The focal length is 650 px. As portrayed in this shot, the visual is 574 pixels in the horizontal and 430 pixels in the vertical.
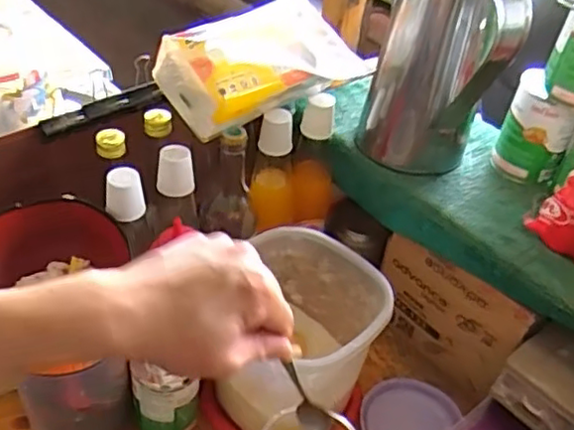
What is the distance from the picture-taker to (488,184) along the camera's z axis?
766 mm

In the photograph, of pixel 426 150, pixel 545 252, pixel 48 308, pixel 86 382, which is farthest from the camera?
pixel 426 150

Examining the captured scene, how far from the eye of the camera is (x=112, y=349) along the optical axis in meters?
0.364

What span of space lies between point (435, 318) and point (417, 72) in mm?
283

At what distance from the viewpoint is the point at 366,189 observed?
778 millimetres

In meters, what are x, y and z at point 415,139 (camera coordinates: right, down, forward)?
(0.146, -0.085, 0.763)

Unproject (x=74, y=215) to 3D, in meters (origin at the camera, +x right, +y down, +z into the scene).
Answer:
(-0.207, 0.001, 0.621)

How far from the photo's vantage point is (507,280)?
2.187ft

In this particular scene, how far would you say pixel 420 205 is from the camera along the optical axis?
0.732m

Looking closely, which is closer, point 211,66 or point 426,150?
point 211,66

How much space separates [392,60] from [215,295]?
0.443 meters

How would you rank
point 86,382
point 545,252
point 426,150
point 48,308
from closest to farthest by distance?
point 48,308 < point 86,382 < point 545,252 < point 426,150

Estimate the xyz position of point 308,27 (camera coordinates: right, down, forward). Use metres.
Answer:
(0.023, -0.209, 0.744)

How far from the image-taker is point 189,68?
63.8cm

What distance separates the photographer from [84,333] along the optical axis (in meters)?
0.359

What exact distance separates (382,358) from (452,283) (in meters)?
0.163

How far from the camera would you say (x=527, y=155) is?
75.6cm

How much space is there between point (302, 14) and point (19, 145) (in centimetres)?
33.8

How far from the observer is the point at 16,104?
2.617 ft

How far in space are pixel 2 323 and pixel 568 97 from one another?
59.0cm

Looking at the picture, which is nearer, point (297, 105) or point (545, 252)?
point (545, 252)

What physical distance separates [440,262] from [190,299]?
0.423 metres

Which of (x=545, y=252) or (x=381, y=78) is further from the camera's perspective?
(x=381, y=78)
